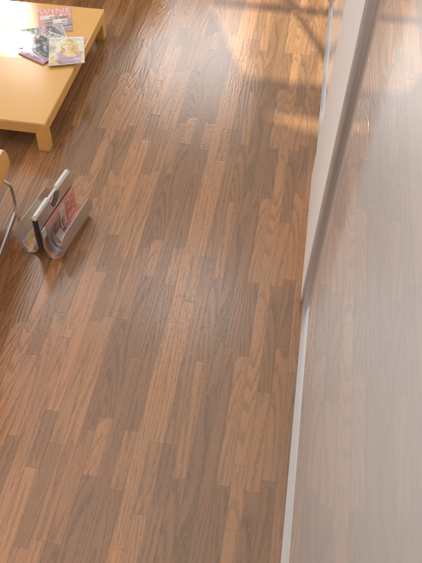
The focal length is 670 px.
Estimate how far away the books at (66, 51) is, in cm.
326.5
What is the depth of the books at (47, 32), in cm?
336.6
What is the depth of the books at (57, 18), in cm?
347.3
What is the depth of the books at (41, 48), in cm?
329.4
